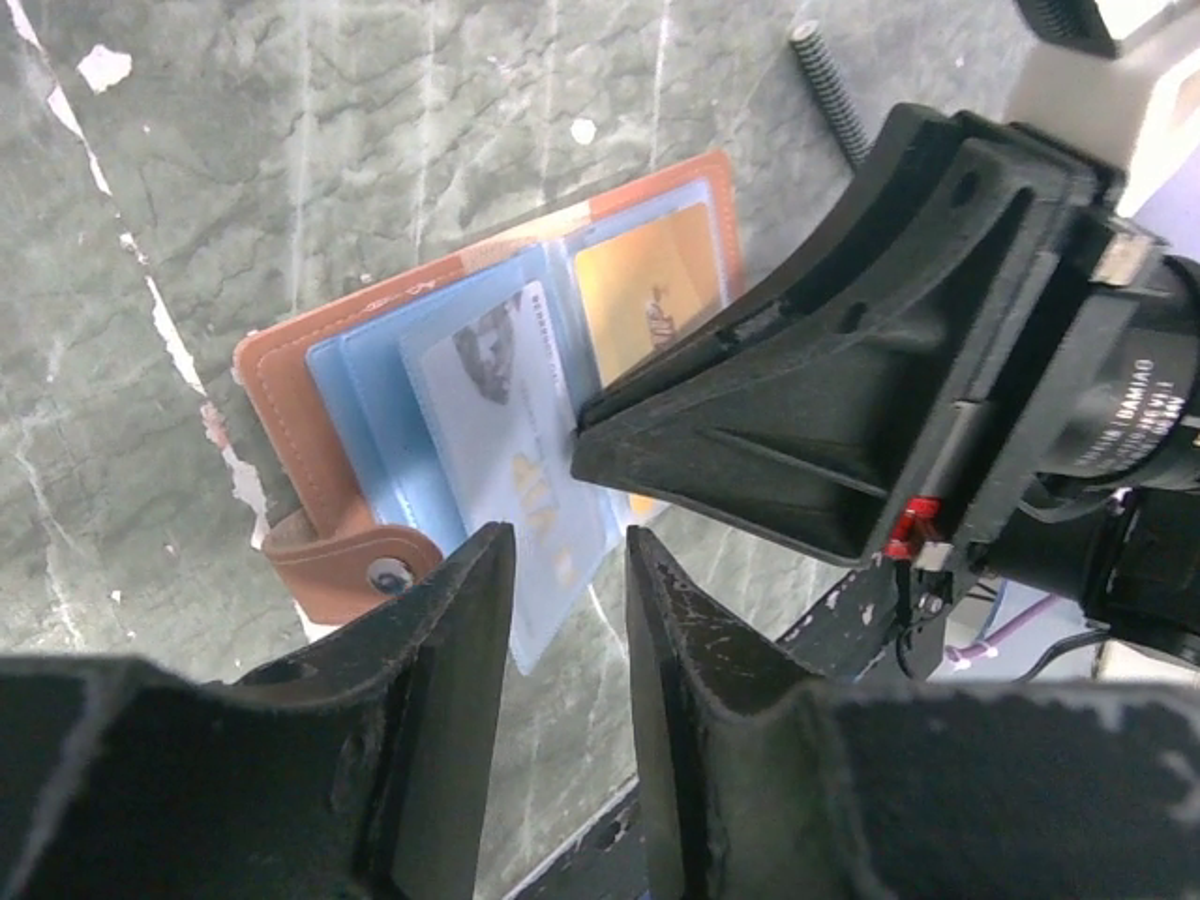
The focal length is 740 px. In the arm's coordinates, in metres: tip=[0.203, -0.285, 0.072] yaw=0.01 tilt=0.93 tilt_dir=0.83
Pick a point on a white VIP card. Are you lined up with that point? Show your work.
White VIP card: pixel (490, 379)
Where the gripper would land if lowered vertically: (471, 493)
Error right in the image ≈ 0.005 m
Error up in the image ≈ 0.028 m
Image right, in the arm's axes = (cos(yaw), sin(yaw)) = (cos(0.01), sin(0.01)) = (1.000, 0.010)
Image up, in the arm's axes = (-sin(yaw), cos(yaw)) = (-0.010, 1.000)
Move = error right × image right + error up × image up = 0.005 × (1.000, 0.010) + 0.028 × (-0.010, 1.000) = (0.005, 0.028) m
New position = tip + move = (0.203, -0.285) + (0.005, 0.028) = (0.208, -0.257) m
Distance to move = √(0.005² + 0.028²) = 0.028 m
Lined up (within 0.02 m)? 0.028 ≥ 0.02, so no
